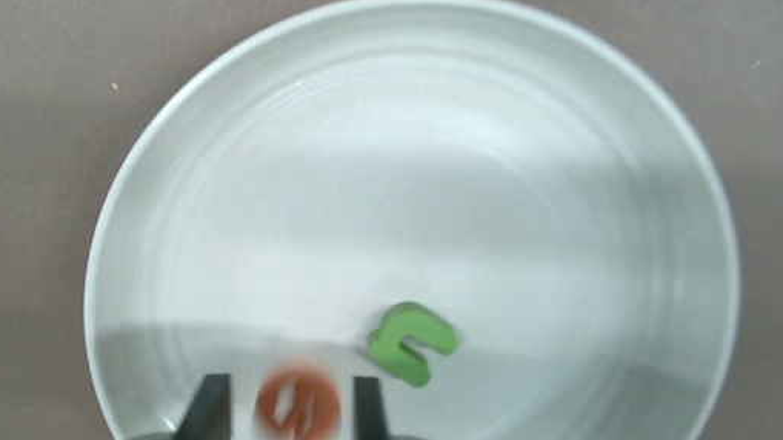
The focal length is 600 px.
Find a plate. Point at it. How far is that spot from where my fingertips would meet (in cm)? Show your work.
Where the fingertips would meet: pixel (293, 413), depth ≈ 16.4 cm
Plate: pixel (451, 150), depth ≈ 18.9 cm
Forward = object depth − fingertip depth = 18.9 − 16.4 = 2.5 cm
Right of the fingertips ≈ 4.8 cm
Down from the fingertips ≈ -7.4 cm
Straight-line distance = √(forward² + right² + down²) = √(2.5² + 4.8² + (-7.4)²) = 9.2 cm
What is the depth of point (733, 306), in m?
0.18
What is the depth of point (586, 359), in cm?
20.3
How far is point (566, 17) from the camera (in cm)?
18.7
